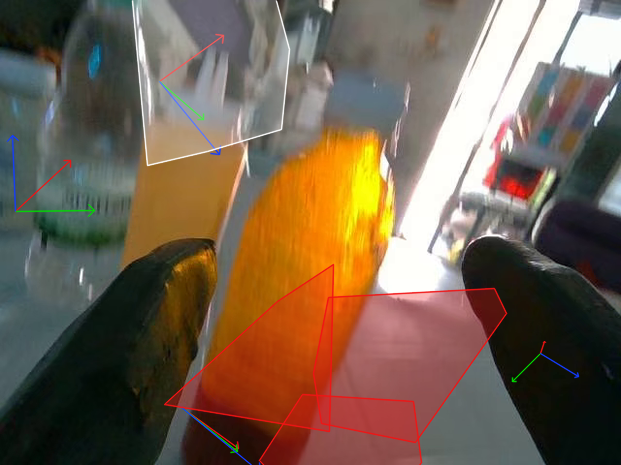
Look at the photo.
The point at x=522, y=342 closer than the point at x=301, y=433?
yes
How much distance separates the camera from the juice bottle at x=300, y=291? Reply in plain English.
Maybe 124 mm.
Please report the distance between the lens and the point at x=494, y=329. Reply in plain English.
Around 87 mm.
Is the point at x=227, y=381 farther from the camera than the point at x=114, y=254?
no
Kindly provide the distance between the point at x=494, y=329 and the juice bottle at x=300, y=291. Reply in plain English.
About 57 mm apart.
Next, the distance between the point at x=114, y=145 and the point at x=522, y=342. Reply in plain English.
~215 mm
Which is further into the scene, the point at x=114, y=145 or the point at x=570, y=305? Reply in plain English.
My answer is the point at x=114, y=145.
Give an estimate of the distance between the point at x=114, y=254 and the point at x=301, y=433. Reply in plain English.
Close to 158 mm.
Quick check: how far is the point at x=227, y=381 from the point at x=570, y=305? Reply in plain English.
About 111 mm, straight-line.
